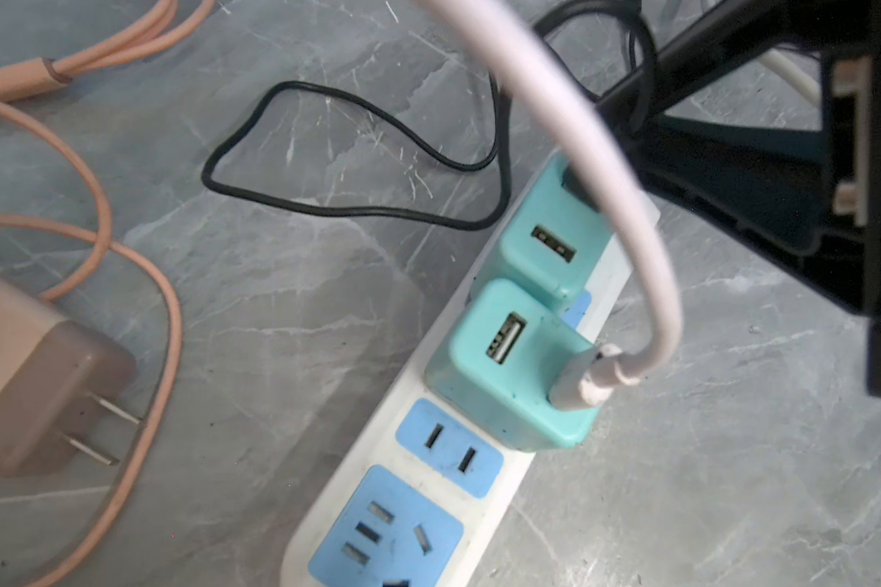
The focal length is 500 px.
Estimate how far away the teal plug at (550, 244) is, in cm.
13.2
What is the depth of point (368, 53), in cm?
22.2
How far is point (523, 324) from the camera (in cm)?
12.4
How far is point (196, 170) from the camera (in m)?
0.189
